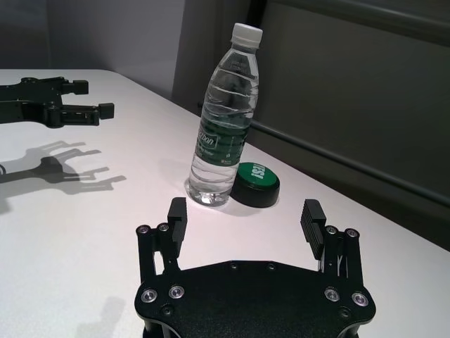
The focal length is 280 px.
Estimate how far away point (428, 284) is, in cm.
35.4
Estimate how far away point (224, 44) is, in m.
0.89
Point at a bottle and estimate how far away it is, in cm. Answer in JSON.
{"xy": [232, 91], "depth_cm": 30.8}
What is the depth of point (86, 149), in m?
0.43
